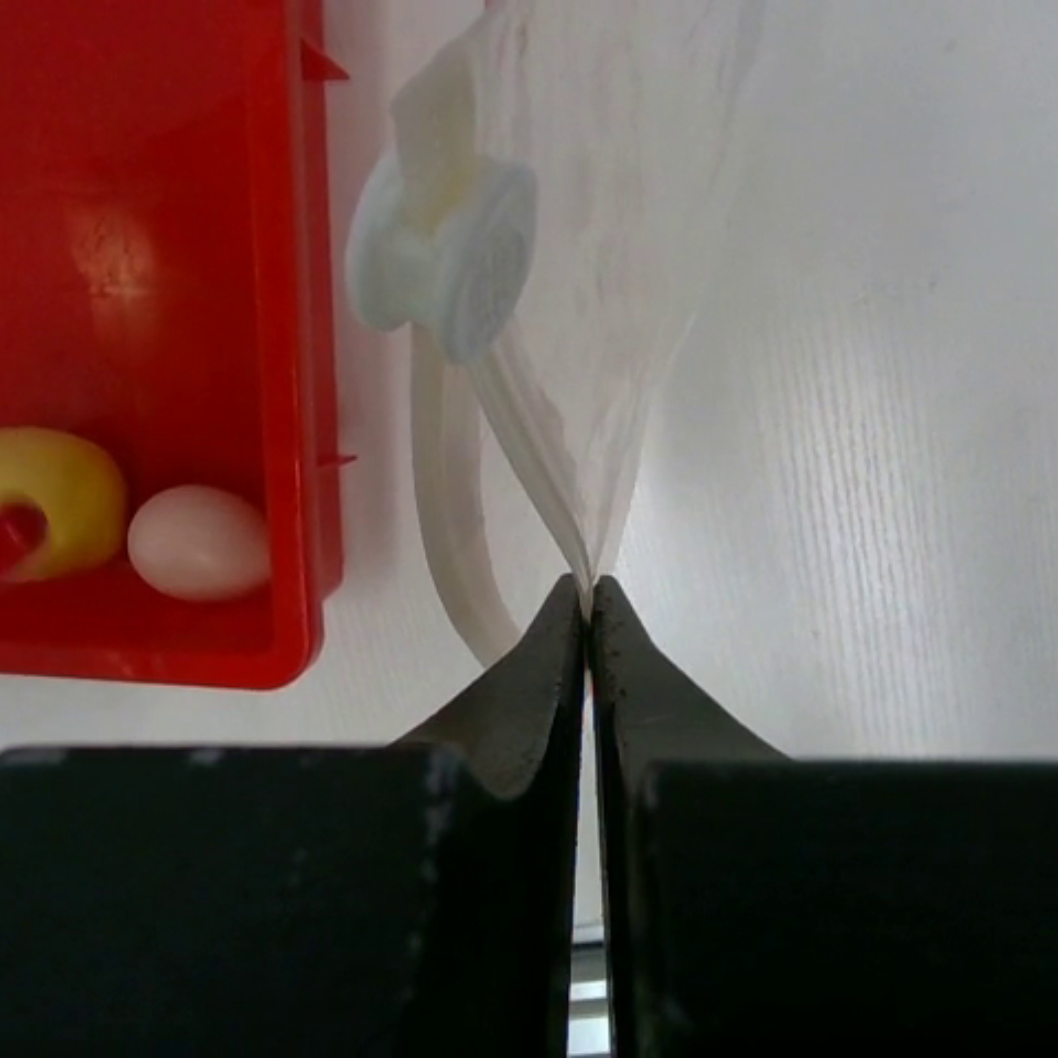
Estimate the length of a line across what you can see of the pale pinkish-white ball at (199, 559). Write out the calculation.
Physical span ~ 4.6 cm
Opposite edges: (199, 486), (199, 600)
Span in the image = 600 - 486 = 114 px
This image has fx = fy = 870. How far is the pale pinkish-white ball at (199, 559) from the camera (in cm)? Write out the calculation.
Depth = focal length * physical span / span in the image = 870 * 4.6 / 114 = 35.1 cm
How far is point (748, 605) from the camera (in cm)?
35.5
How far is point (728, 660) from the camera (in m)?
0.361
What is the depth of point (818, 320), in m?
0.331
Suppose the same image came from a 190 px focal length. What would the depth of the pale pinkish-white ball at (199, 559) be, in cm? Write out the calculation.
Depth = focal length * physical span / span in the image = 190 * 4.6 / 114 = 7.7 cm
